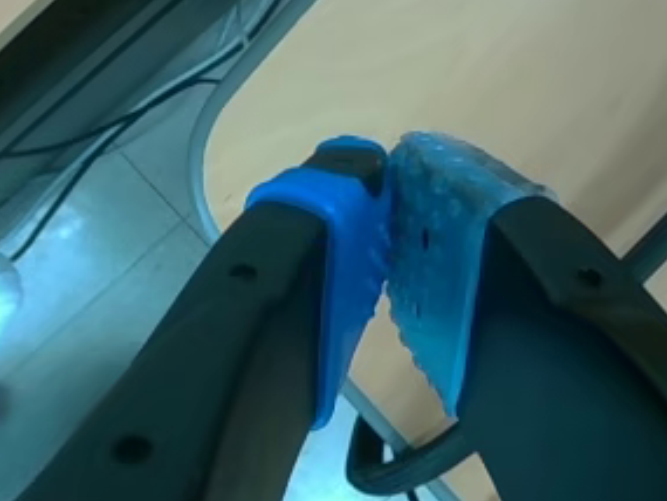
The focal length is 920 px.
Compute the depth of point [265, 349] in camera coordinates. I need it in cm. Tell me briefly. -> From the lens, point [265, 349] is about 8.5 cm away.
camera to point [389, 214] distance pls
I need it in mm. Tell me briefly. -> The camera is separated from point [389, 214] by 132 mm.
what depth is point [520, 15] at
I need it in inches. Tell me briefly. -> Point [520, 15] lies at roughly 15.2 in from the camera.
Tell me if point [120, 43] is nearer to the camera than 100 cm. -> yes
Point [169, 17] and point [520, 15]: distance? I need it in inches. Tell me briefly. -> From point [169, 17] to point [520, 15] it is 14.0 in.
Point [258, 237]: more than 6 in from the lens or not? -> no
